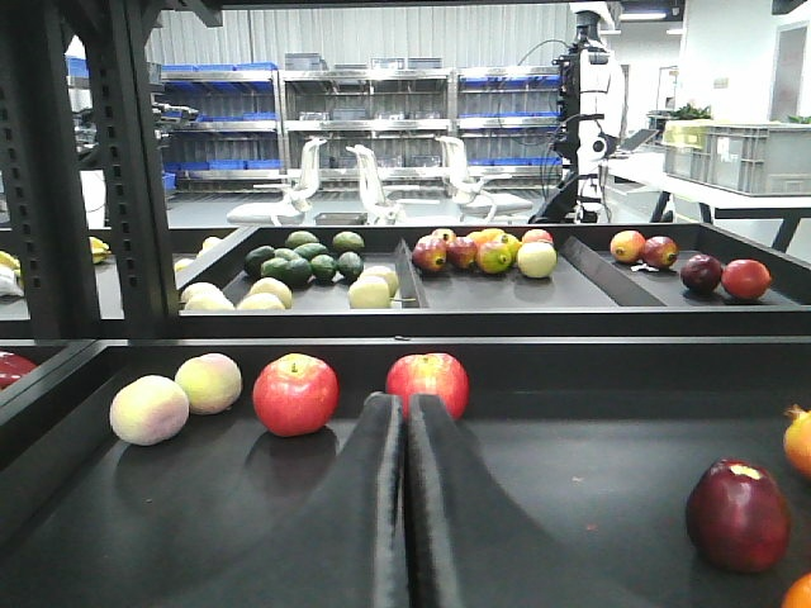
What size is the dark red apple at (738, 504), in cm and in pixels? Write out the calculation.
Actual span ≈ 8.6 cm
Opposite edges: (738, 460), (738, 571)
Span in the image = 571 - 460 = 111 px
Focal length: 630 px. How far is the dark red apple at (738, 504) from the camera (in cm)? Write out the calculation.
Distance = focal length × actual span / span in the image = 630 × 8.6 / 111 = 48.8 cm
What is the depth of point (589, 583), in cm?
6.2
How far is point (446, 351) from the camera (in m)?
0.84
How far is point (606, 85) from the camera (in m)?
2.26
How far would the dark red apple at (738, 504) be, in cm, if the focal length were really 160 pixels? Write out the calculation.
Distance = focal length × actual span / span in the image = 160 × 8.6 / 111 = 12.4 cm
